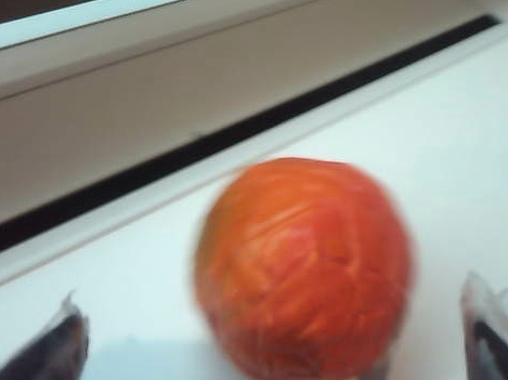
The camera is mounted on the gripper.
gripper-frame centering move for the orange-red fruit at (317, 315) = 0.9 cm to the right and 2.2 cm down.
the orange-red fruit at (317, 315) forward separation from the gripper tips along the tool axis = 2.4 cm.
